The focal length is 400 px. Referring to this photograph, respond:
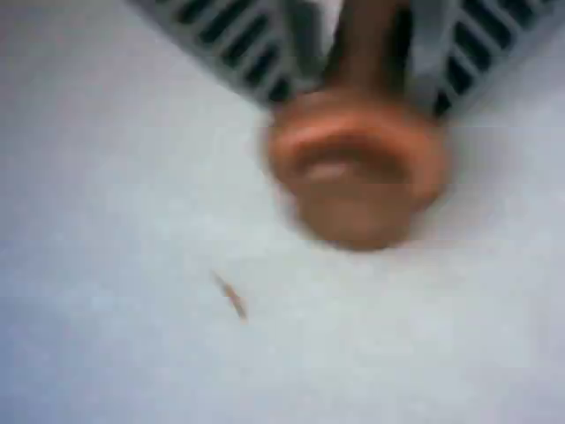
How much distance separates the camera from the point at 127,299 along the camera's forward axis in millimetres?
135

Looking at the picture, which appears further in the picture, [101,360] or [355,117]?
[101,360]

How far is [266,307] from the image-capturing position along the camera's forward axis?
0.485 ft

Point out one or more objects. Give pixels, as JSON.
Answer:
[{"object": "copper-coloured metal bolt", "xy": [354, 168]}]

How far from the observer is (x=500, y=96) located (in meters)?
0.128

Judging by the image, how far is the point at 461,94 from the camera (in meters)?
0.074

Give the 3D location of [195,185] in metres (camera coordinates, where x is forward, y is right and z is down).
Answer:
(0.122, -0.027, -0.008)

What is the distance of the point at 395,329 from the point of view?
0.165m

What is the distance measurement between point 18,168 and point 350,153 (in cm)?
9.5

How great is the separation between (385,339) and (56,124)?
0.141 meters

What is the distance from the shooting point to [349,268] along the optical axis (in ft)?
0.483

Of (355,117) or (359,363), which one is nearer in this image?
(355,117)

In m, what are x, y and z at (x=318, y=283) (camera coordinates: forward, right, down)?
(0.147, 0.013, 0.026)

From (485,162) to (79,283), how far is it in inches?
5.56

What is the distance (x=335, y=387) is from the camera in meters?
0.173

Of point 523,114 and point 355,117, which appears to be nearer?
point 355,117

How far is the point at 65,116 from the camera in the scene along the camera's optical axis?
107 millimetres

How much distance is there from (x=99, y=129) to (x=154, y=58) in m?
0.025
